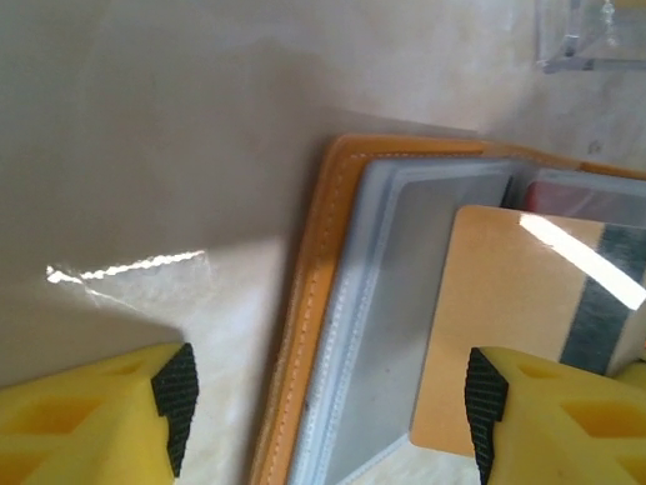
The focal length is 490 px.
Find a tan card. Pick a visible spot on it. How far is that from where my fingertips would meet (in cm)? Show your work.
Where the fingertips would meet: pixel (330, 368), depth ≈ 9.4 cm
Tan card: pixel (566, 290), depth ≈ 12.5 cm
Ahead = object depth − fingertip depth = 12.5 − 9.4 = 3.1 cm
Right of the fingertips ≈ 6.1 cm
Down from the fingertips ≈ -0.8 cm
Total distance = √(ahead² + right² + down²) = √(3.1² + 6.1² + (-0.8)²) = 6.9 cm
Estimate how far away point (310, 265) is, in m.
0.100
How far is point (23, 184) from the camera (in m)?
0.064
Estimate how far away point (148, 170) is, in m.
0.075
